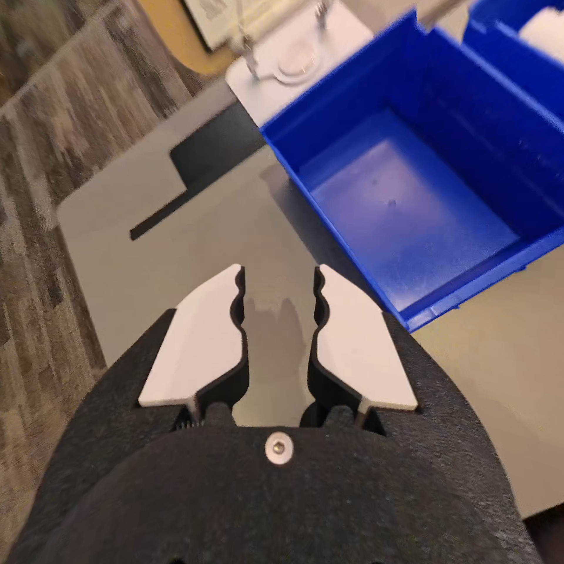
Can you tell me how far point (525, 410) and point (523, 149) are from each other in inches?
11.17

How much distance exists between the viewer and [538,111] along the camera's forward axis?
0.701 ft

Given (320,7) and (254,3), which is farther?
(320,7)

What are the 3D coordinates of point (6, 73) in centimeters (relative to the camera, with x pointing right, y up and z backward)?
(-228.6, 172.9, -196.6)

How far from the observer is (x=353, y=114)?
34.0 cm

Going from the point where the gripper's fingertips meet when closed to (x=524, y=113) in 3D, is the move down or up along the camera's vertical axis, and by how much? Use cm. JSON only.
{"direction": "up", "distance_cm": 15.2}

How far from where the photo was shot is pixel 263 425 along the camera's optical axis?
1.086ft

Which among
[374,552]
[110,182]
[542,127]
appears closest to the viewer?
[374,552]

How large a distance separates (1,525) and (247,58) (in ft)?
7.816

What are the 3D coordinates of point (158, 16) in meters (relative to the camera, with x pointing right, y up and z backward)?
(-0.123, 0.264, -0.236)

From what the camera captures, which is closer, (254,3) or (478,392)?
(254,3)

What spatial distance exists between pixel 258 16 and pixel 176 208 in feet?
0.915

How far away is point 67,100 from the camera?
1709mm

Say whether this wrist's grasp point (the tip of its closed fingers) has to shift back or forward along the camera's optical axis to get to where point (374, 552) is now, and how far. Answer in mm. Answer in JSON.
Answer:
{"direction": "back", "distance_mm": 107}

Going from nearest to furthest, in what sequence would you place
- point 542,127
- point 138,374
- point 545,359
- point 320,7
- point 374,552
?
point 374,552, point 138,374, point 542,127, point 545,359, point 320,7

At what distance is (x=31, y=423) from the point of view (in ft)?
4.377

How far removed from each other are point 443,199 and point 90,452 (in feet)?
1.318

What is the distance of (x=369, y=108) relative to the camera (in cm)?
34.7

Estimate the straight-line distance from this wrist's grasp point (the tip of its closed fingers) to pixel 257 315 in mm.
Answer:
224

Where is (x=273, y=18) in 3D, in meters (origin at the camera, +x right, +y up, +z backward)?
(-0.009, 0.281, -0.252)

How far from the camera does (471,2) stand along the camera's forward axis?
0.350m

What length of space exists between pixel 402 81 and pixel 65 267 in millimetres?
1890

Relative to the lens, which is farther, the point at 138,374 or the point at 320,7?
the point at 320,7

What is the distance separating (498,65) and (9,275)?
96.31 inches

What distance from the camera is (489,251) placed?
297 mm

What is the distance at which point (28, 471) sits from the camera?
1286mm

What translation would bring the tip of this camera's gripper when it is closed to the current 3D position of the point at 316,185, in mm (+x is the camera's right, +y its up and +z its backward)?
(54, 141, -221)
